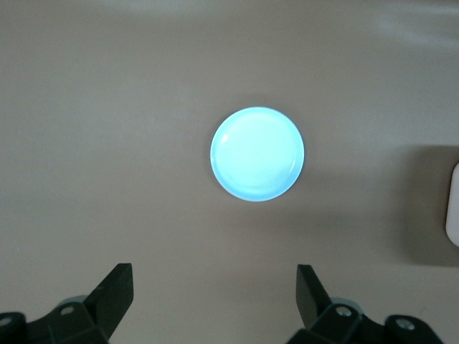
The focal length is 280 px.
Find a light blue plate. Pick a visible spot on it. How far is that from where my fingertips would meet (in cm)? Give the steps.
Where the fingertips would meet: pixel (214, 280), depth: about 16.4 cm
Light blue plate: pixel (257, 148), depth: about 56.1 cm
Ahead = object depth - fingertip depth = 56.1 - 16.4 = 39.7 cm
Right of the fingertips: about 6.1 cm
Down from the fingertips: about -11.5 cm
Straight-line distance = sqrt(ahead^2 + right^2 + down^2) = sqrt(39.7^2 + 6.1^2 + (-11.5)^2) = 41.8 cm
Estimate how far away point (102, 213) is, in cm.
58.0
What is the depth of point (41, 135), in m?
0.564
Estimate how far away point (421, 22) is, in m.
0.546
